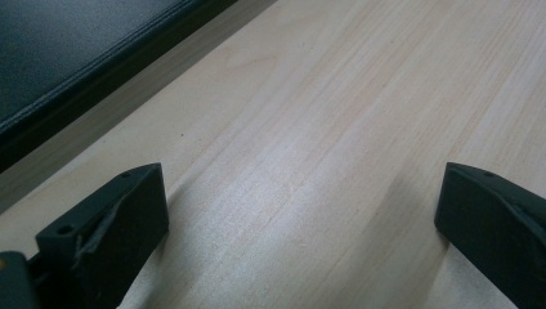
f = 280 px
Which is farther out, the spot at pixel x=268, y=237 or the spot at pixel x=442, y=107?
The spot at pixel x=442, y=107
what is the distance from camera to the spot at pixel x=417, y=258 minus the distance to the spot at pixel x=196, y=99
About -4.0 centimetres
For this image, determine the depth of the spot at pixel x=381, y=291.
About 11.1 centimetres
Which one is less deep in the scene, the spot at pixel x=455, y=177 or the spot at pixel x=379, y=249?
The spot at pixel x=455, y=177
